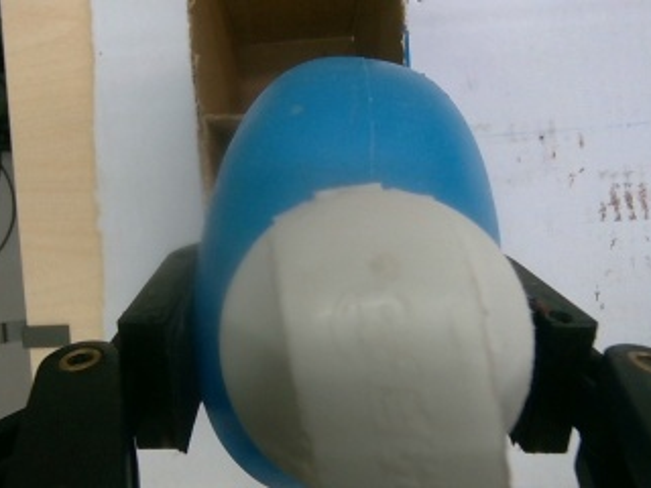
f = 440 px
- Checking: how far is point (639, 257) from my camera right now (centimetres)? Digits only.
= 37.9
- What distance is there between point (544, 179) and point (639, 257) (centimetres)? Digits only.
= 10.0
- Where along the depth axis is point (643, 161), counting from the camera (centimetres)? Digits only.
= 37.6
